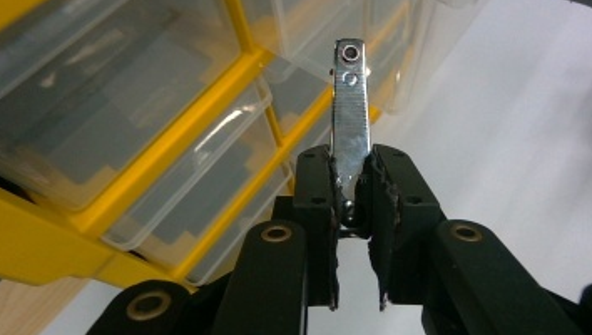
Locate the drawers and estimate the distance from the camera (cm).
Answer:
[87,89], 13.8 cm

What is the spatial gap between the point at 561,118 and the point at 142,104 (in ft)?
1.43

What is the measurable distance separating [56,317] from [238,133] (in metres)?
0.30

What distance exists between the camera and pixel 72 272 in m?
0.16

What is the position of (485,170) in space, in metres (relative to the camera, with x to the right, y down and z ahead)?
(0.203, 0.003, 0.377)

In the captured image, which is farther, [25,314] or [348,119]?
[25,314]

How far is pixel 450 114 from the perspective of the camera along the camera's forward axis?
1.361 feet

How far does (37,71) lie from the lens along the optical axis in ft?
0.40

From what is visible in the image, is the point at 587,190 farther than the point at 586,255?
Yes

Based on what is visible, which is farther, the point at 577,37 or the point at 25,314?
the point at 577,37

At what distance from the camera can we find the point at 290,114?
26.9 cm

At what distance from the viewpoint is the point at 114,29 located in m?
0.14

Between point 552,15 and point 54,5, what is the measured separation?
570 mm

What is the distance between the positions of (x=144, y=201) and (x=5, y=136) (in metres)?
0.07

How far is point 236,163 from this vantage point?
0.793 feet

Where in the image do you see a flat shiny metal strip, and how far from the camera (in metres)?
[350,118], 0.089 metres

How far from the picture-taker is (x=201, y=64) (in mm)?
177

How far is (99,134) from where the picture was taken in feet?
0.50

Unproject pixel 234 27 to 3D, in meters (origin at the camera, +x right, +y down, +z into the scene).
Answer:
(-0.030, -0.070, 0.183)
